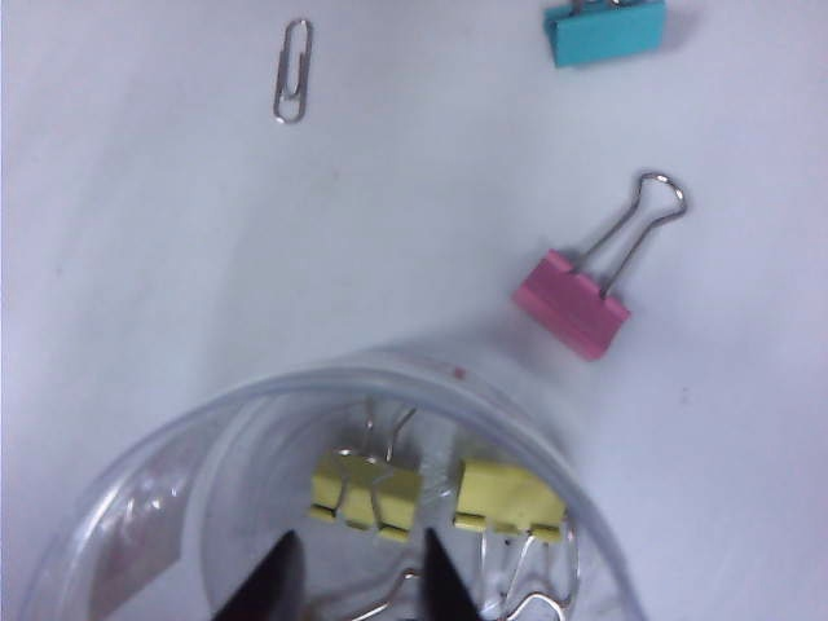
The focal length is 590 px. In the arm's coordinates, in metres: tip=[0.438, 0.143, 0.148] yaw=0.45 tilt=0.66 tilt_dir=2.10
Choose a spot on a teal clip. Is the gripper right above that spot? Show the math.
Teal clip: pixel (606, 27)
Where the gripper would land: (401, 478)
Error right in the image ≈ 0.048 m
Error up in the image ≈ 0.108 m
Image right, in the arm's axes = (cos(yaw), sin(yaw)) = (cos(0.45), sin(0.45)) = (0.900, 0.435)
Image up, in the arm's axes = (-sin(yaw), cos(yaw)) = (-0.435, 0.900)
Move = error right × image right + error up × image up = 0.048 × (0.900, 0.435) + 0.108 × (-0.435, 0.900) = (-0.004, 0.118) m
Target = tip + move = (0.438, 0.143) + (-0.004, 0.118) = (0.434, 0.261) m
Distance to move = √((-0.004)² + 0.118²) = 0.118 m
Lined up (within 0.02 m)? 0.118 ≥ 0.02, so no
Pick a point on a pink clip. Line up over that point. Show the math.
Pink clip: pixel (573, 304)
Where the gripper would land: (401, 478)
Error right in the image ≈ 0.042 m
Error up in the image ≈ 0.043 m
Image right, in the arm's axes = (cos(yaw), sin(yaw)) = (cos(0.45), sin(0.45)) = (0.900, 0.435)
Image up, in the arm's axes = (-sin(yaw), cos(yaw)) = (-0.435, 0.900)
Move = error right × image right + error up × image up = 0.042 × (0.900, 0.435) + 0.043 × (-0.435, 0.900) = (0.019, 0.057) m
Target = tip + move = (0.438, 0.143) + (0.019, 0.057) = (0.457, 0.200) m
Distance to move = √(0.019² + 0.057²) = 0.060 m
Lined up before the move (within 0.02 m)? 0.060 ≥ 0.02, so no
